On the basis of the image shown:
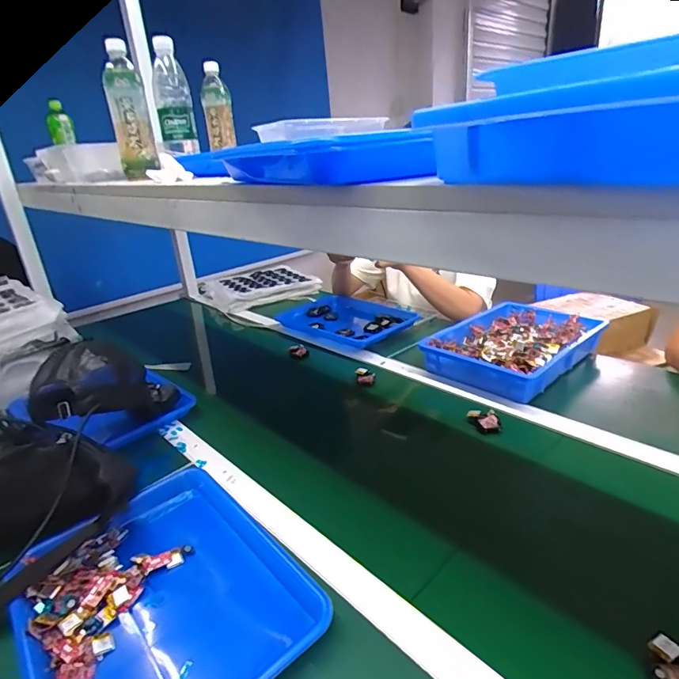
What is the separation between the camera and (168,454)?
0.732 m

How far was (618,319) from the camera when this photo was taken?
214.2cm

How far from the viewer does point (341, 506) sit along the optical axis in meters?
1.113

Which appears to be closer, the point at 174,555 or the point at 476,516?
the point at 174,555

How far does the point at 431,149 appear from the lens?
0.282 meters

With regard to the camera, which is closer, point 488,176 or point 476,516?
point 488,176

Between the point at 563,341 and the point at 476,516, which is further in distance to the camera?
the point at 476,516

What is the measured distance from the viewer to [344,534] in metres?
1.107

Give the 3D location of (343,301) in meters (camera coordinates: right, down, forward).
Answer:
(0.012, -0.106, 1.277)

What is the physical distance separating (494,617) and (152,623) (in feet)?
1.206

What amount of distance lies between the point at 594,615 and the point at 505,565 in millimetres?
225

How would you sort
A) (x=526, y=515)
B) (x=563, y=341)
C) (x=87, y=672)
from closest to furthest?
(x=87, y=672) < (x=563, y=341) < (x=526, y=515)

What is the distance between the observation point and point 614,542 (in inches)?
43.71

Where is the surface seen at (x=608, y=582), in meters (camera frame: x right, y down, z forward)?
(0.654, 0.592, 1.097)

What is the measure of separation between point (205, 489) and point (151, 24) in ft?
3.880

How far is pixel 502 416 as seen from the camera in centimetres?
73.1

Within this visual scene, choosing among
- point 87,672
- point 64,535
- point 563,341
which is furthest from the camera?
point 563,341

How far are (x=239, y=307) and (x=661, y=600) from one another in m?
1.250

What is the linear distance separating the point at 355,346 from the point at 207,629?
0.652 meters

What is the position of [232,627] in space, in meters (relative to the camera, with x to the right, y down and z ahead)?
(-0.110, 0.295, 0.462)

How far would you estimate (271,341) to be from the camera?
1.257 meters

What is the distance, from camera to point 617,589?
107.7 centimetres

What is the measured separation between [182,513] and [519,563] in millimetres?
1003
